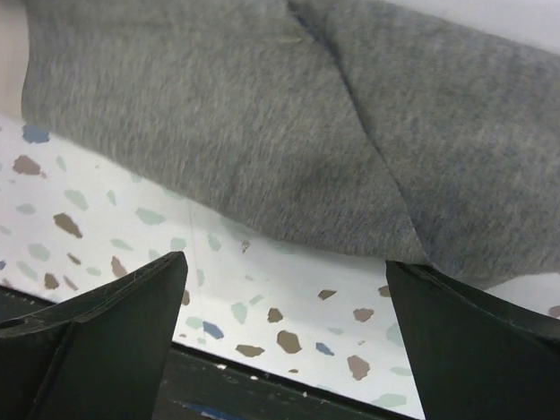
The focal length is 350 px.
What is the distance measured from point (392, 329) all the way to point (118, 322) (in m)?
0.13

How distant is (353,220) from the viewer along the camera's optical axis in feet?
0.45

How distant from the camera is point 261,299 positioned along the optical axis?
0.19 metres

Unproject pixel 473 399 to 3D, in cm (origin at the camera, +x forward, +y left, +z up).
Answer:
(8.0, -4.5, -4.5)

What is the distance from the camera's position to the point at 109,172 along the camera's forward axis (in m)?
0.18

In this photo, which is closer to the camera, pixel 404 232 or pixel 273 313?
pixel 404 232

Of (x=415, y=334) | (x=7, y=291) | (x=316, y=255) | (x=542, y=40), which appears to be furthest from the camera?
(x=7, y=291)

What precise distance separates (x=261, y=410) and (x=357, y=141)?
20.7cm

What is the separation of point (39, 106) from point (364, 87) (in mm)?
149

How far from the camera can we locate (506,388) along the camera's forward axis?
6.7 cm

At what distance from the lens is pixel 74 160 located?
18.2 centimetres

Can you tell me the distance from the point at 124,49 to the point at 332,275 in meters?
0.13

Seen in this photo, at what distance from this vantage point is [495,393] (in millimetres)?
71

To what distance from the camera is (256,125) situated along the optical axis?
13.3cm

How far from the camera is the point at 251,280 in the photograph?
0.605ft

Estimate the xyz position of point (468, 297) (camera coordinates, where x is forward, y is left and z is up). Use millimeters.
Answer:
(93, -51, -24)

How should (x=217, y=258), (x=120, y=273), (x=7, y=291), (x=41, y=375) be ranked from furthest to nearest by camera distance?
(x=7, y=291), (x=120, y=273), (x=217, y=258), (x=41, y=375)

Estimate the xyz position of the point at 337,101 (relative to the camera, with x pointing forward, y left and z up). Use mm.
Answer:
(120, -19, 37)

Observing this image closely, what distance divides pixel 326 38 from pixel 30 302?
0.29m

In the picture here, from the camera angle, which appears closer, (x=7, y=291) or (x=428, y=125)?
(x=428, y=125)

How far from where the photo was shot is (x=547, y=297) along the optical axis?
135mm

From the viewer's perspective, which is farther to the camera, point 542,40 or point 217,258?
point 217,258
